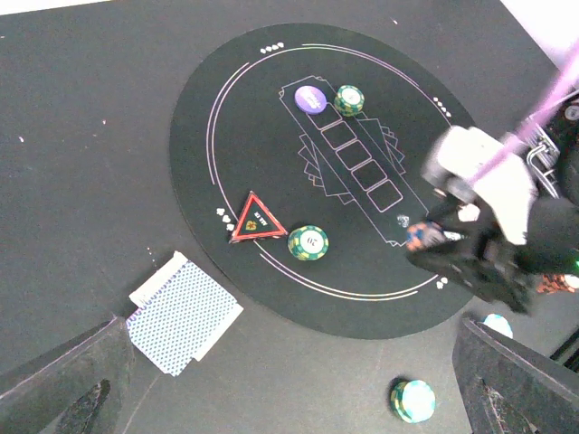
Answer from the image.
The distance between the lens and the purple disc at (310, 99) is 20 inches.
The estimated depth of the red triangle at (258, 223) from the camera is 16 inches.
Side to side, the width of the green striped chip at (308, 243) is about 2 inches.
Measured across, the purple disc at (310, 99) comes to 2 inches.
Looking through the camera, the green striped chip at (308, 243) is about 16 inches away.
